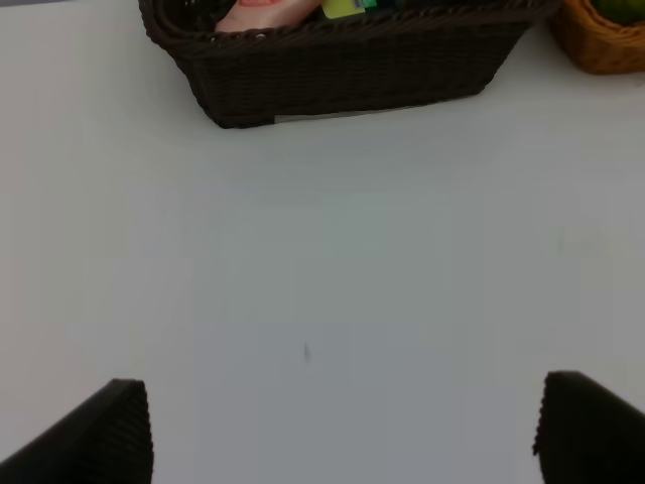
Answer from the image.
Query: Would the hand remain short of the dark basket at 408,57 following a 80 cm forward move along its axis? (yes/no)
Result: No
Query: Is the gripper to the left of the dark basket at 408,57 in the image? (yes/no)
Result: Yes
